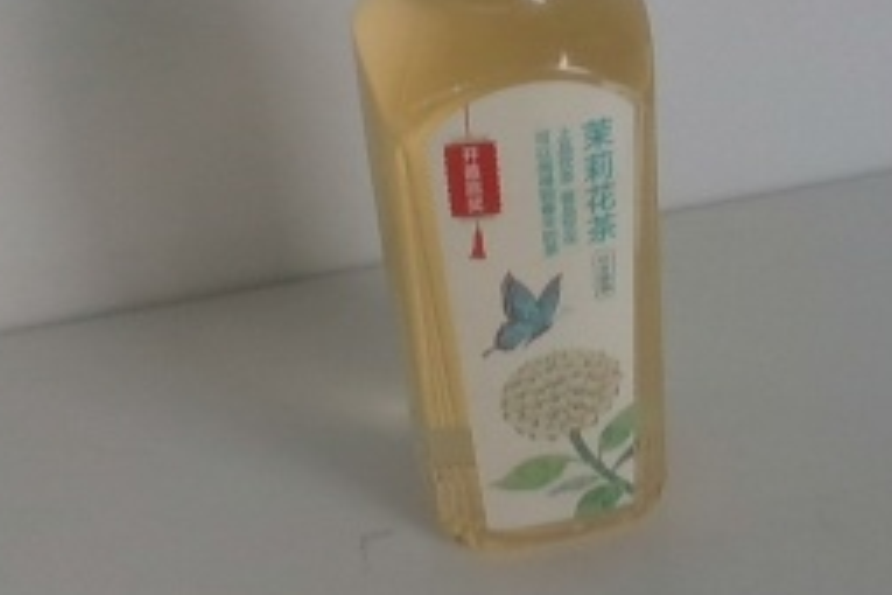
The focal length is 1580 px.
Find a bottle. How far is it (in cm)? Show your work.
Pixel: (498, 12)
Edges: (368, 136), (653, 104)
Apparent size = √((653 - 368)² + (136 - 104)²) = 287 px
Real size ≈ 6.0 cm
Depth = focal length · real size / apparent size = 1580 · 6.0 / 287 = 33.0 cm
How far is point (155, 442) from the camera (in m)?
0.44
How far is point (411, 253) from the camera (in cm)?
34.2
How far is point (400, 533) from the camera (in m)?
0.40
